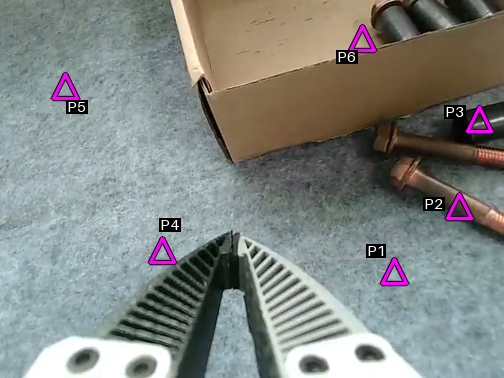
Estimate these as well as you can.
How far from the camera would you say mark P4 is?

The camera is 0.184 m from mark P4.

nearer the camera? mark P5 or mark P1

It's mark P1.

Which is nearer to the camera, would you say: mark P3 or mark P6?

Mark P3 is closer.

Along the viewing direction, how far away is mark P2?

Roughly 0.159 m.

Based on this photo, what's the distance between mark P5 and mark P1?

Estimated: 0.246 m.

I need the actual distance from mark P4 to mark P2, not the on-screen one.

It comes to 0.144 m.

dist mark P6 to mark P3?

Somewhere around 0.090 m.

